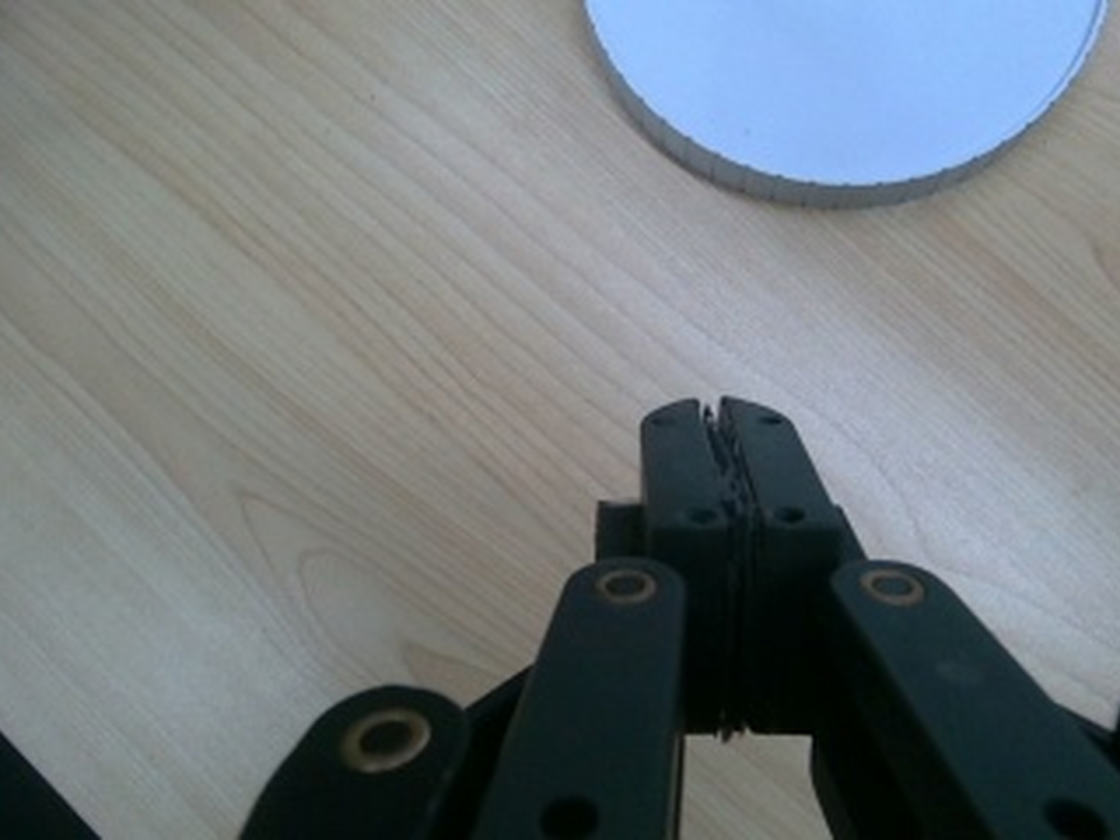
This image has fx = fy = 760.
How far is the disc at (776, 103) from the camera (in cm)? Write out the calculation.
Real span ≈ 13.1 cm
Edge pixels: (624, 103), (1051, 103)
Apparent span = 1051 - 624 = 427 px
Depth = focal length × real span / apparent span = 760 × 13.1 / 427 = 23.3 cm
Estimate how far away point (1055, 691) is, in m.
0.219
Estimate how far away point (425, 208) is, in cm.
24.9
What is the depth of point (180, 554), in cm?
23.5
